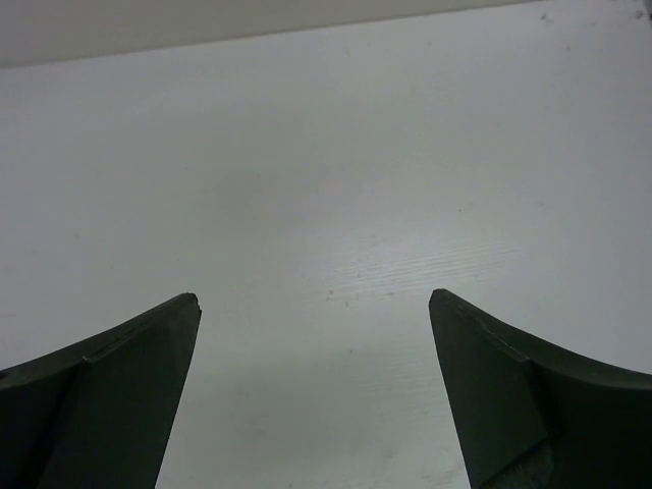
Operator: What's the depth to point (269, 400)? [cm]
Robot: 37.4
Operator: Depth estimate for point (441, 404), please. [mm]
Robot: 370
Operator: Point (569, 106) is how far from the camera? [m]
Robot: 0.420
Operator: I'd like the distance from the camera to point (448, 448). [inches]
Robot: 14.3
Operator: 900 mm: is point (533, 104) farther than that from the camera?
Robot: no
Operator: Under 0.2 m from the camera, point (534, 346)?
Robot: yes
